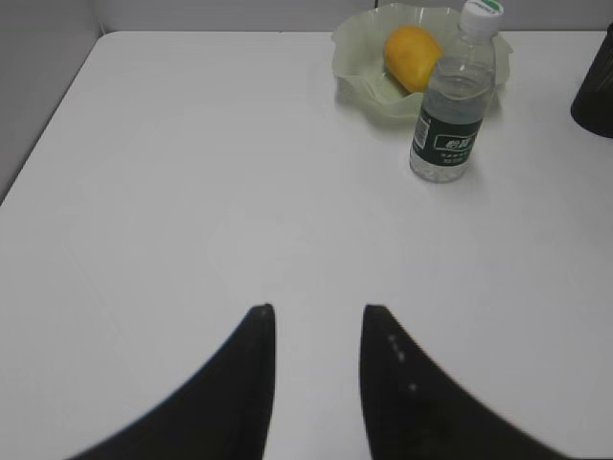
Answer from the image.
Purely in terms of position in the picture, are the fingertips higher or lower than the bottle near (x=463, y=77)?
In the picture, the fingertips appear lower than the bottle near (x=463, y=77).
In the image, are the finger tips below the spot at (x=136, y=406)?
No.
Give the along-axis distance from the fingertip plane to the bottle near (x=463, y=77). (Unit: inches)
The fingertips would come level with the bottle near (x=463, y=77) after a forward move of 12.3 inches.
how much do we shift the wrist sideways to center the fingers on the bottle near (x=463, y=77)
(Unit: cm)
The lateral offset of the bottle near (x=463, y=77) from the gripper fingertips is 12.6 centimeters to the right.
